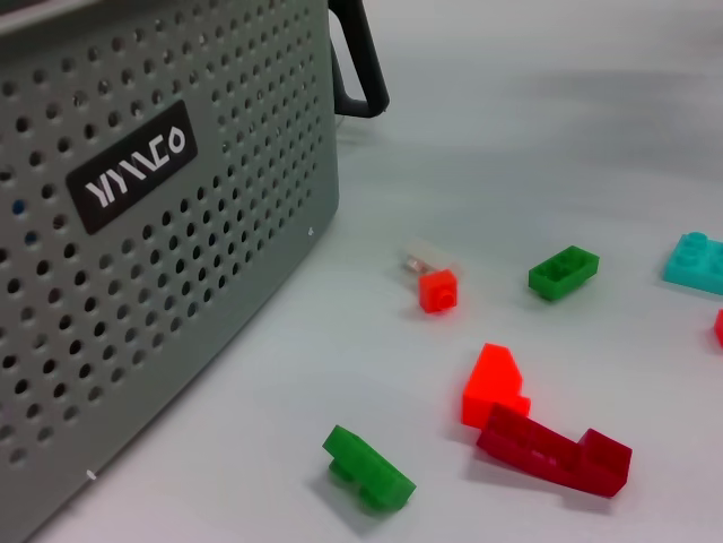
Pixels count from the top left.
Depth reading at pixel x=633, y=18? No need to be exact.
27 in
Compute the depth of pixel x=57, y=144 in camera coordinates. No need to be exact.
8 in
What distance is pixel x=51, y=304 from the camera at? No need to be exact.
8 in
Could you check which is nearer to the camera, pixel x=311, y=69 or pixel x=73, y=523?
pixel x=73, y=523
